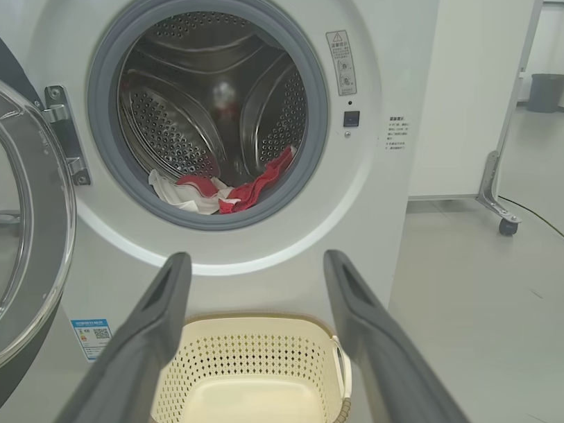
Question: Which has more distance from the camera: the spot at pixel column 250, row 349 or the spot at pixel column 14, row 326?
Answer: spot at pixel column 250, row 349

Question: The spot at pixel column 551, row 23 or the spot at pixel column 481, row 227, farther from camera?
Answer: spot at pixel column 551, row 23

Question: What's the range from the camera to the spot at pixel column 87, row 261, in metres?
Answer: 0.511

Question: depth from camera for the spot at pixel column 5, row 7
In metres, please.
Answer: 0.370

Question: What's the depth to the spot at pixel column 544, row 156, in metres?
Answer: 1.981

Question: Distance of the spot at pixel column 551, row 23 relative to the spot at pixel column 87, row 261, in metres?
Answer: 3.542

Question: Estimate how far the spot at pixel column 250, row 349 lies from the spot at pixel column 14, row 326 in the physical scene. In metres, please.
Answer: 0.407

